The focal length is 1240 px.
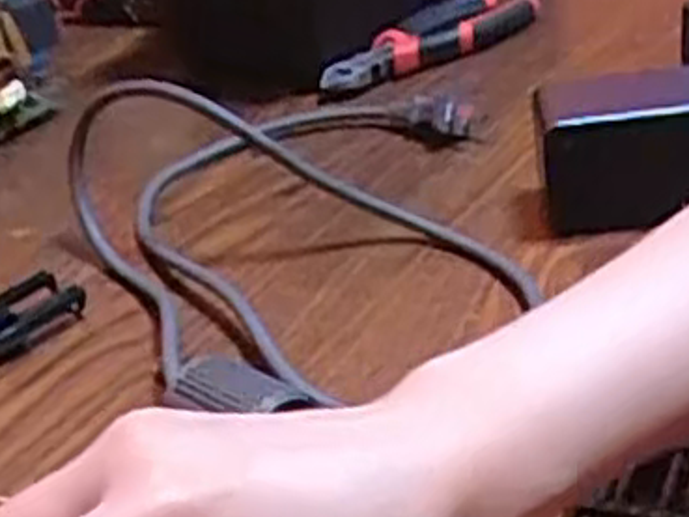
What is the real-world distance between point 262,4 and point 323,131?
4.34 inches

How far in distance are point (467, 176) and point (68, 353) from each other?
8.18 inches

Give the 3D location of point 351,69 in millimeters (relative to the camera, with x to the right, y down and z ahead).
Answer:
(4, -105, 690)

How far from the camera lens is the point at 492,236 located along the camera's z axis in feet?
1.79

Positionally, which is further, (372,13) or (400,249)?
(372,13)

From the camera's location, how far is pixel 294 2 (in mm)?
708

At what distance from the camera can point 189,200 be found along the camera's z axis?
61.0cm

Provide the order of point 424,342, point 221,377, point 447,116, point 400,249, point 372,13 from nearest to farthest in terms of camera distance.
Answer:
point 221,377 < point 424,342 < point 400,249 < point 447,116 < point 372,13

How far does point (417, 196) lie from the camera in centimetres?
57.8

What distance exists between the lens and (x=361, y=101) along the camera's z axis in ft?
2.20

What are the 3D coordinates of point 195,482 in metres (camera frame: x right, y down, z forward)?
(-0.029, 0.044, 0.248)

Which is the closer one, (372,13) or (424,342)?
(424,342)

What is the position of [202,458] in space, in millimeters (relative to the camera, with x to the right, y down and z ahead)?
(-29, 40, 256)

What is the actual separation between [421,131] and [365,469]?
1.230 ft

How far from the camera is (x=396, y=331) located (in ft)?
1.62

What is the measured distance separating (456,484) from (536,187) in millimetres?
316

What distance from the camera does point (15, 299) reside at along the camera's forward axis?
0.53 metres

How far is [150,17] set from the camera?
78.6cm

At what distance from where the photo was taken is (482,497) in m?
0.28

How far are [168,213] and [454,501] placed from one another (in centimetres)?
35.4

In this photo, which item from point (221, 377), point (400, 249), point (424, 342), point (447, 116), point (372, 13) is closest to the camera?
point (221, 377)

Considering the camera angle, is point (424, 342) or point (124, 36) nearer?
point (424, 342)

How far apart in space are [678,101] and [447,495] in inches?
11.08
